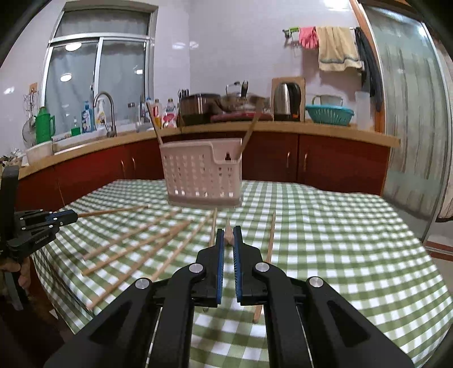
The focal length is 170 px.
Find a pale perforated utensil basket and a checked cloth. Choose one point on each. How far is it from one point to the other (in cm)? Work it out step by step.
Pale perforated utensil basket: at (200, 178), depth ≈ 36.7 cm
Checked cloth: at (350, 239), depth ≈ 23.9 cm
Offset across the image ≈ 29.3 cm
Depth offset = 36.7 - 23.9 = 12.8 cm
Distance = √(offset across the image² + depth offset²) = √(29.3² + 12.8²) = 32.0 cm
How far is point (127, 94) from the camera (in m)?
1.27
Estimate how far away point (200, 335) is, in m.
0.12
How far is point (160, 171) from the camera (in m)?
0.97
